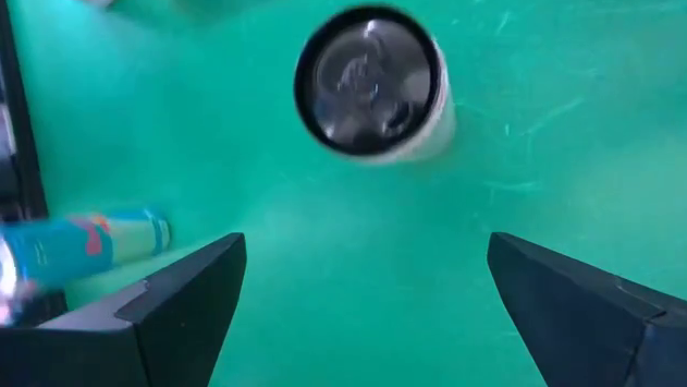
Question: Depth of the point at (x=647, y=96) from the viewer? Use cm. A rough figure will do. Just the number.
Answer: 23

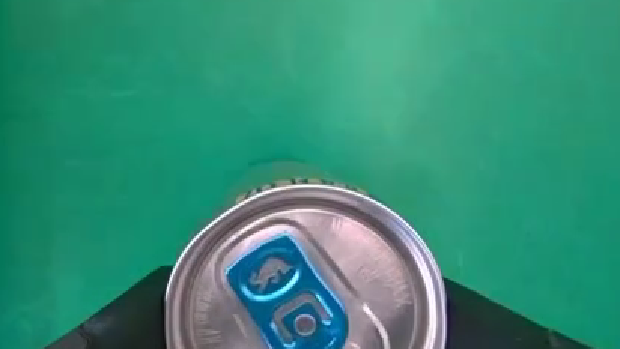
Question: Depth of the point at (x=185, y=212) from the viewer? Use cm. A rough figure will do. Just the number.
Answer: 26

